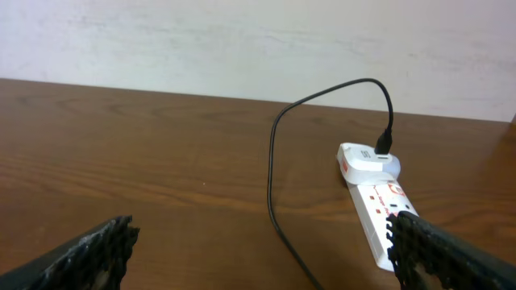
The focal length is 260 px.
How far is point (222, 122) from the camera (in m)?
0.507
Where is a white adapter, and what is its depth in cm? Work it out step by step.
Location: (369, 170)
Endpoints: (357, 211), (403, 193)
Size in the image = √((403 - 357)² + (211 - 193)²) = 49 px
Actual size ≈ 6.0 cm
Depth = focal length · actual size / size in the image = 260 · 6.0 / 49 = 31.8 cm
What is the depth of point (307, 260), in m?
0.265
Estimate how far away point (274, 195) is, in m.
0.343
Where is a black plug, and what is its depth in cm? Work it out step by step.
Location: (384, 142)
Endpoints: (380, 154), (388, 129)
Size in the image = √((388 - 380)² + (154 - 129)²) = 26 px
Actual size ≈ 3.5 cm
Depth = focal length · actual size / size in the image = 260 · 3.5 / 26 = 35.0 cm
